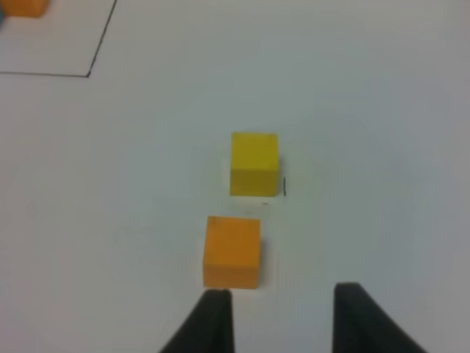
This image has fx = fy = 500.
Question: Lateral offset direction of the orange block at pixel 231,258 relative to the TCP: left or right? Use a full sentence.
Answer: With the gripper as reference, the orange block at pixel 231,258 sits to the left.

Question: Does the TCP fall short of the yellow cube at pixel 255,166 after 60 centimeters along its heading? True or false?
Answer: false

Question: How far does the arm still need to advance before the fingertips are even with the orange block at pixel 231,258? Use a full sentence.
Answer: Moving straight along its axis, the tool tip reaches the level of the orange block at pixel 231,258 after 213 millimeters.

